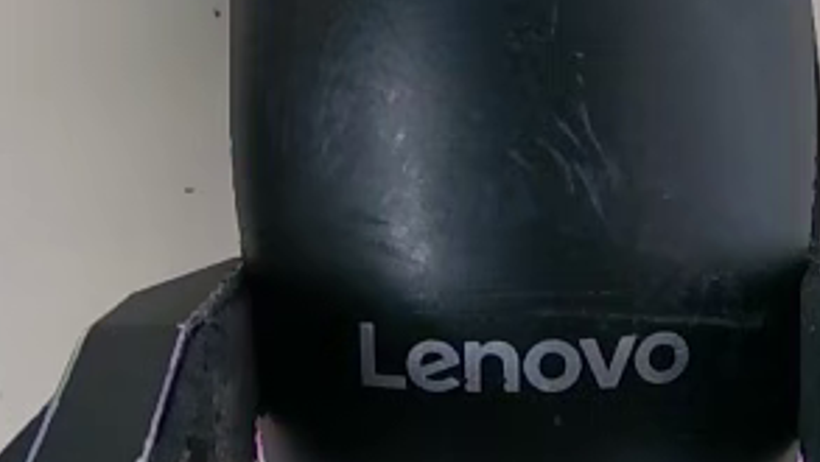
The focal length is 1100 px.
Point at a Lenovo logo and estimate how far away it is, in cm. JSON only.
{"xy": [479, 365], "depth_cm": 8.6}
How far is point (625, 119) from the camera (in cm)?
8.9
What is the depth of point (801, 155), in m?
0.10
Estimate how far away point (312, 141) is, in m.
0.09
